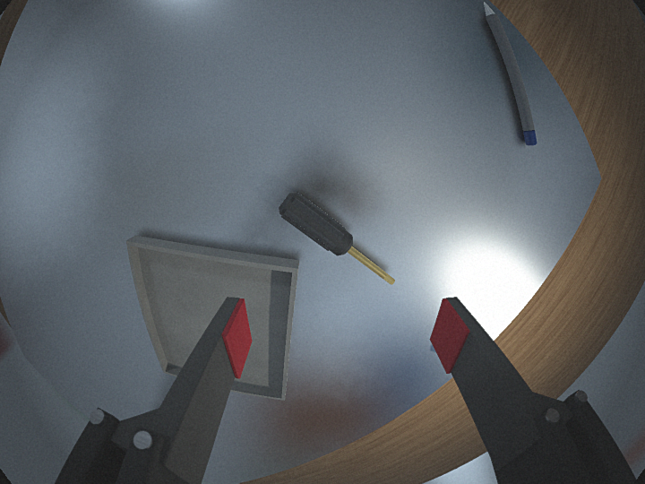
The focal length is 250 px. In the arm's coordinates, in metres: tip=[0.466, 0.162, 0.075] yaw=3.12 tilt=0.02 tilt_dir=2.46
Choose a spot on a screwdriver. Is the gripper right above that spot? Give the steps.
Screwdriver: pixel (323, 229)
Where the gripper would land: (334, 247)
Gap right in the picture ≈ -0.008 m
Gap up in the picture ≈ 0.013 m
Picture right, in the arm's axes = (cos(yaw), sin(yaw)) = (cos(3.12), sin(3.12)) = (-1.000, 0.022)
Picture up, in the arm's axes = (-sin(yaw), cos(yaw)) = (-0.022, -1.000)
Move = gap right × picture right + gap up × picture up = -0.008 × (-1.000, 0.022) + 0.013 × (-0.022, -1.000) = (0.008, -0.013) m
New position = tip + move = (0.466, 0.162) + (0.008, -0.013) = (0.474, 0.149) m
Length of the move = √(0.008² + (-0.013)²) = 0.015 m
Lined up (within 0.02 m)? 0.015 < 0.02, so yes
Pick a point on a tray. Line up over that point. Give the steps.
Tray: pixel (199, 294)
Where the gripper would land: (334, 247)
Gap right in the picture ≈ -0.117 m
Gap up in the picture ≈ -0.053 m
Picture right, in the arm's axes = (cos(yaw), sin(yaw)) = (cos(3.12), sin(3.12)) = (-1.000, 0.022)
Picture up, in the arm's axes = (-sin(yaw), cos(yaw)) = (-0.022, -1.000)
Move = gap right × picture right + gap up × picture up = -0.117 × (-1.000, 0.022) + (-0.053) × (-0.022, -1.000) = (0.118, 0.050) m
New position = tip + move = (0.466, 0.162) + (0.118, 0.050) = (0.584, 0.212) m
Length of the move = √(0.118² + 0.050²) = 0.128 m
Lined up before the move (within 0.02 m)? 0.128 ≥ 0.02, so no
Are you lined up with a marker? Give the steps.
Marker: pixel (512, 75)
Where the gripper would land: (334, 247)
Gap right in the picture ≈ 0.145 m
Gap up in the picture ≈ 0.148 m
Picture right, in the arm's axes = (cos(yaw), sin(yaw)) = (cos(3.12), sin(3.12)) = (-1.000, 0.022)
Picture up, in the arm's axes = (-sin(yaw), cos(yaw)) = (-0.022, -1.000)
Move = gap right × picture right + gap up × picture up = 0.145 × (-1.000, 0.022) + 0.148 × (-0.022, -1.000) = (-0.148, -0.145) m
New position = tip + move = (0.466, 0.162) + (-0.148, -0.145) = (0.318, 0.017) m
Length of the move = √((-0.148)² + (-0.145)²) = 0.207 m
Lined up (within 0.02 m)? 0.207 ≥ 0.02, so no
